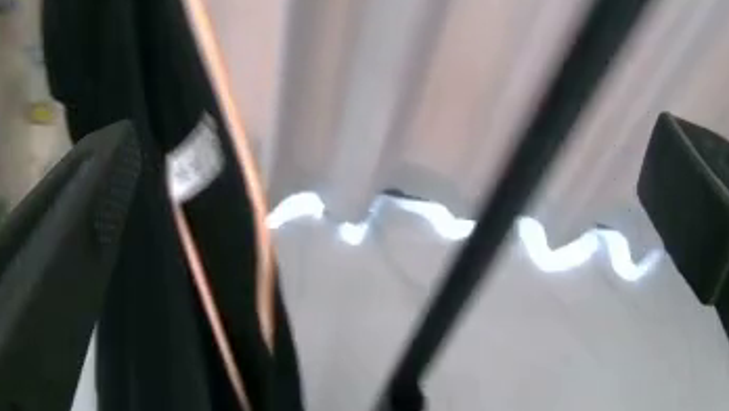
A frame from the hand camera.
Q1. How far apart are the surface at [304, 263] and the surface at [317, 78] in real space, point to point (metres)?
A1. 0.403 metres

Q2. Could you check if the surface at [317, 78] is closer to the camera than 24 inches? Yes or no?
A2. no

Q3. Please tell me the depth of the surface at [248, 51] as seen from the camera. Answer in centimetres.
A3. 117.7 centimetres

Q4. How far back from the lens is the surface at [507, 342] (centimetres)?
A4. 141.5 centimetres

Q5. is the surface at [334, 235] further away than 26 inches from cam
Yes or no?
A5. yes

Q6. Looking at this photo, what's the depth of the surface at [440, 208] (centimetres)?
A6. 152.9 centimetres

